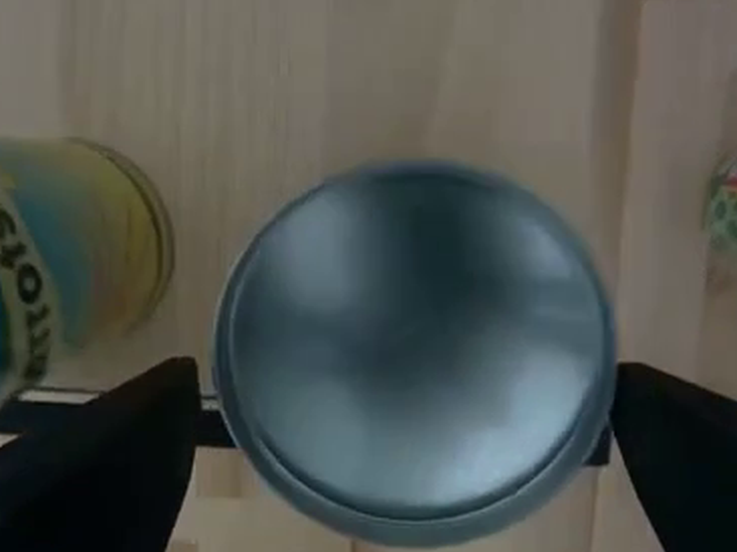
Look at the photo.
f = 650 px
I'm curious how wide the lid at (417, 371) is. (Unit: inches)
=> 3 inches
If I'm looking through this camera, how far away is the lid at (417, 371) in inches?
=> 4 inches
